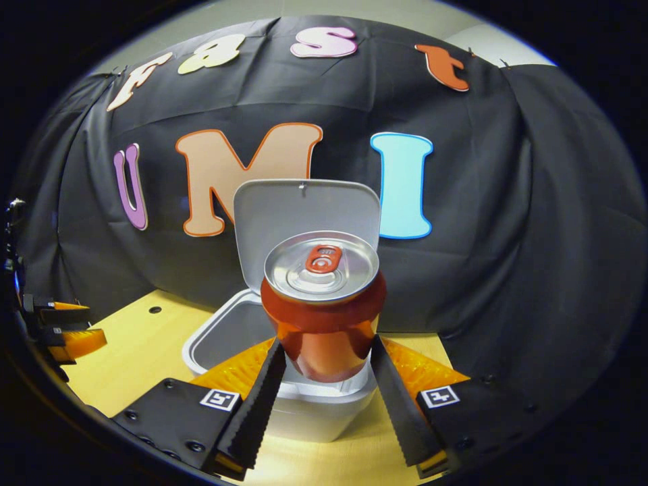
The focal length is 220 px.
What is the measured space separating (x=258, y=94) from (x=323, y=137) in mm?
231

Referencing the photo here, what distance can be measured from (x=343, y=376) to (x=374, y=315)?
0.081m

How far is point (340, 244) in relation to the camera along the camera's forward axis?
0.108 m

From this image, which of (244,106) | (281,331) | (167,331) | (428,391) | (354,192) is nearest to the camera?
(428,391)

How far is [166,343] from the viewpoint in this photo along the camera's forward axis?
16.99 inches

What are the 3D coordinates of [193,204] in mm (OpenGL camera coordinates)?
(-339, 115, -479)

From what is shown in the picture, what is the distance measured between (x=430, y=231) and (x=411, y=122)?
0.336 metres

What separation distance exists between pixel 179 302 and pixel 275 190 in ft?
2.330

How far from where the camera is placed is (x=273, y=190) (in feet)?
0.843

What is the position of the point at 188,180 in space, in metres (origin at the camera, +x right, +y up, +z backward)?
(-0.347, 0.184, -0.454)

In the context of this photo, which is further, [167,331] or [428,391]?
[167,331]

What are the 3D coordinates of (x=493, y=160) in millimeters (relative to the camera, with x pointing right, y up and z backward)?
(479, 274, -428)

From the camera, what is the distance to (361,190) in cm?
24.4

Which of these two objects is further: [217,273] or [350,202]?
[217,273]

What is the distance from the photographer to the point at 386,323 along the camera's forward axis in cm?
56.9

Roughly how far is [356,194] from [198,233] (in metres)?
0.461

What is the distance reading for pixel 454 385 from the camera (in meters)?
0.062

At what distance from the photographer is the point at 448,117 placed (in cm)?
43.5

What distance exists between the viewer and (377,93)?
0.427m

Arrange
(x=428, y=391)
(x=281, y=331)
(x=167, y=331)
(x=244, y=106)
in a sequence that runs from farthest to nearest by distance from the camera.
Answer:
(x=167, y=331) → (x=244, y=106) → (x=281, y=331) → (x=428, y=391)

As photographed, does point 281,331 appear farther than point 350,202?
No

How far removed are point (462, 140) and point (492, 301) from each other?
0.577 metres

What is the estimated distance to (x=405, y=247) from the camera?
51.0 centimetres
